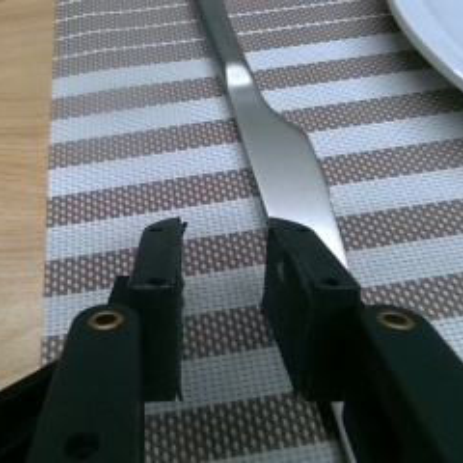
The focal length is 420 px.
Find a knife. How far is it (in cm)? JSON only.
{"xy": [286, 168], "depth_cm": 13.1}
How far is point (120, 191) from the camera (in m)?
0.133
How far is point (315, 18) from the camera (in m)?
0.171
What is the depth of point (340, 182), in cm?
13.0
